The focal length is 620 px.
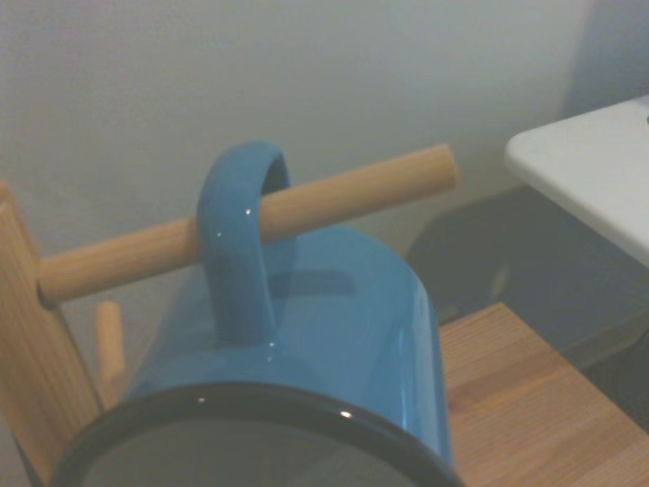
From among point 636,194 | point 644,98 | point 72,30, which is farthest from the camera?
point 644,98

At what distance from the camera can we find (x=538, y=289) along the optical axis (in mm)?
1089

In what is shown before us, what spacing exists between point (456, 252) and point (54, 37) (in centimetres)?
60.7

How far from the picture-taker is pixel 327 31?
0.591 m

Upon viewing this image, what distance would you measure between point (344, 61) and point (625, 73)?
44.9 centimetres

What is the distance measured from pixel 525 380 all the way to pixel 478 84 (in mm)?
386

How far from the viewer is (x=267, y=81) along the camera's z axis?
59.2 cm

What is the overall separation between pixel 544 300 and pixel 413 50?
63.3 centimetres

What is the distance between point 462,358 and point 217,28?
0.344 metres

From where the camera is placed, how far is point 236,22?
54.3 centimetres

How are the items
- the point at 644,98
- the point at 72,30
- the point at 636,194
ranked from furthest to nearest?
the point at 644,98 → the point at 636,194 → the point at 72,30

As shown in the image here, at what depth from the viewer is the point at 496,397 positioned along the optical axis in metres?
0.463

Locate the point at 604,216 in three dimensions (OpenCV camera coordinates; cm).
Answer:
(26.3, -2.8, 58.7)

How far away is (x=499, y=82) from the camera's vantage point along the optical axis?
2.432 ft

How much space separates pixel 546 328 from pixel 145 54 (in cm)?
93.4

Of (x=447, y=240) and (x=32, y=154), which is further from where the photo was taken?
(x=447, y=240)

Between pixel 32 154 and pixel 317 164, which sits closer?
pixel 32 154

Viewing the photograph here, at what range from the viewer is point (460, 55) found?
27.06 inches

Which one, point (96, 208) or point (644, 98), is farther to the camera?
point (644, 98)

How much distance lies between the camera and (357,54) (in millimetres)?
622

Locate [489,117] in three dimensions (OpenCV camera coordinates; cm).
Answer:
(20.4, -15.9, 76.7)

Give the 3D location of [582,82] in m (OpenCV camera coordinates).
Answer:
(0.336, -0.213, 0.814)

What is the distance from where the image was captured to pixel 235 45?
555mm
